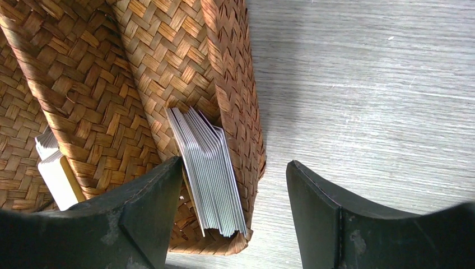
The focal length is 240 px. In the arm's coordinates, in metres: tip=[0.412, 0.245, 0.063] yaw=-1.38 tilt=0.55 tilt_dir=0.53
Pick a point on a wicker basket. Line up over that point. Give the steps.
Wicker basket: at (104, 89)
Going straight down, the gripper lands at: (233, 162)
Gap right in the picture ≈ -0.080 m
Gap up in the picture ≈ 0.042 m
Picture right, in the arm's axes = (cos(yaw), sin(yaw)) = (cos(-1.38), sin(-1.38)) = (0.190, -0.982)
Picture up, in the arm's axes = (-sin(yaw), cos(yaw)) = (0.982, 0.190)
Move = gap right * picture right + gap up * picture up = -0.080 * (0.190, -0.982) + 0.042 * (0.982, 0.190) = (0.026, 0.087) m
Goal = tip + move = (0.412, 0.245) + (0.026, 0.087) = (0.438, 0.332) m
Distance to move = sqrt(0.026^2 + 0.087^2) = 0.091 m
Already lined up (within 0.02 m)? 0.091 >= 0.02, so no
